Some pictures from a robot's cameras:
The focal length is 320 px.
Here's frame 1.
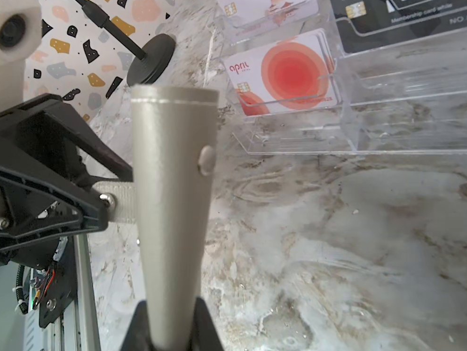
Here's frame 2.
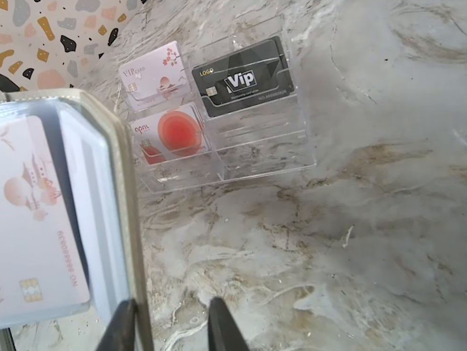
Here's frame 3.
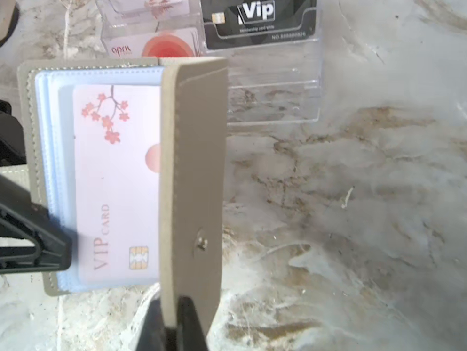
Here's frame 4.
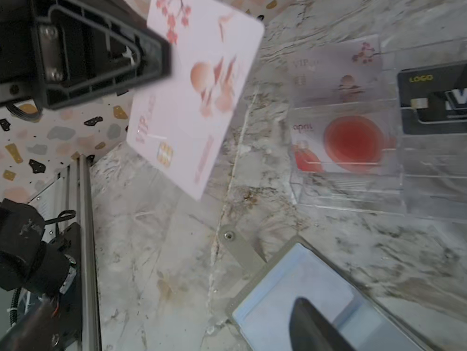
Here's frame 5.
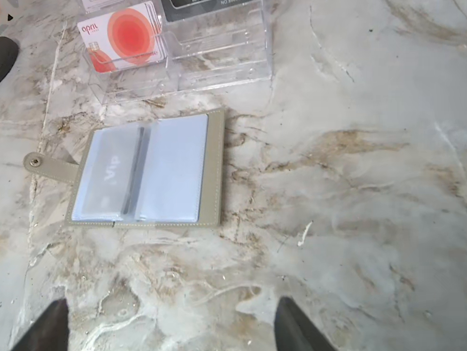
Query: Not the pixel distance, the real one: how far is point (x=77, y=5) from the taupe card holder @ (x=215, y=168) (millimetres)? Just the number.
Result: 395
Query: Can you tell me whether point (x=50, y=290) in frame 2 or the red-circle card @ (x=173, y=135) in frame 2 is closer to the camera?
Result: point (x=50, y=290) in frame 2
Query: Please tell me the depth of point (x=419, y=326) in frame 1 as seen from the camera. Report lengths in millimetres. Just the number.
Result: 201
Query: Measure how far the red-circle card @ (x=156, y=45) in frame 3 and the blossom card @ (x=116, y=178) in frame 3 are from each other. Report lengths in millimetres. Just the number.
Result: 190
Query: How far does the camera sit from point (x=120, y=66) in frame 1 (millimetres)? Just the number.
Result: 659
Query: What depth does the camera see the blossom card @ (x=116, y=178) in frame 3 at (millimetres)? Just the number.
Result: 125
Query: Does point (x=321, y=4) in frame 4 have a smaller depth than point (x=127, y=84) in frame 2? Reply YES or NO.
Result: NO
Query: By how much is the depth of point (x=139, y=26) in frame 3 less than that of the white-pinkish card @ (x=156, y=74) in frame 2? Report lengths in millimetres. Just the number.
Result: 72
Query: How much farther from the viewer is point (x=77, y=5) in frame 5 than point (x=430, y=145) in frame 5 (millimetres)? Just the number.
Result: 209
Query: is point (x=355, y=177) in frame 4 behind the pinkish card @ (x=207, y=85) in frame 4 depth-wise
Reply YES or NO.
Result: YES
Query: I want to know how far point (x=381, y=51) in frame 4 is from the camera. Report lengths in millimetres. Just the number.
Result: 312
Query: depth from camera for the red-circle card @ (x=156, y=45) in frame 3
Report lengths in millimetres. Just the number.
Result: 275
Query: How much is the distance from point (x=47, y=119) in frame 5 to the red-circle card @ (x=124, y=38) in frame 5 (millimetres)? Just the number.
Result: 154
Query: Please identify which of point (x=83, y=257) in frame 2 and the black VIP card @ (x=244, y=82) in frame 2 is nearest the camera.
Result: point (x=83, y=257) in frame 2
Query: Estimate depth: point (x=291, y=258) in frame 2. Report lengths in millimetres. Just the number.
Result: 297
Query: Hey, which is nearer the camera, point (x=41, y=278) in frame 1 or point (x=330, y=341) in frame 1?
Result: point (x=330, y=341) in frame 1
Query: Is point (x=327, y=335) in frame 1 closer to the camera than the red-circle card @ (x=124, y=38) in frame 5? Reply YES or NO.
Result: YES
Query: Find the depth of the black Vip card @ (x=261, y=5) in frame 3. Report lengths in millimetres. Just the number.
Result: 262
